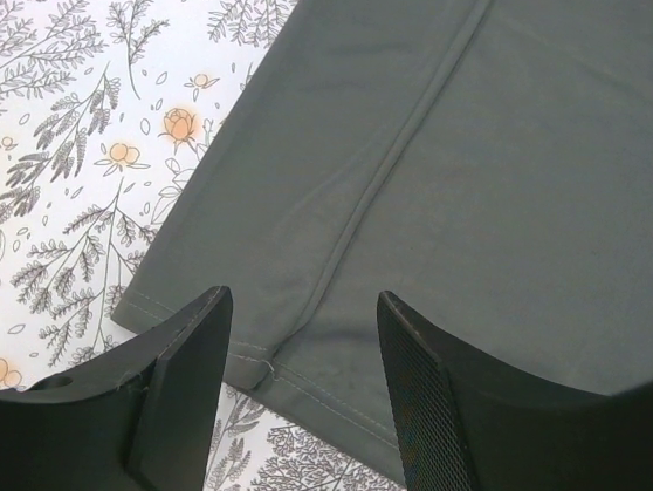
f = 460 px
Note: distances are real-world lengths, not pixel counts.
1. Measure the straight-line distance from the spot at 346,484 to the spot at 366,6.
About 0.271 m.
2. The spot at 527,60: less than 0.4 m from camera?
yep
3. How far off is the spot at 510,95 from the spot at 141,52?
Looks like 0.220 m.
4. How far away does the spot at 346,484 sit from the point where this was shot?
The depth is 0.243 m.
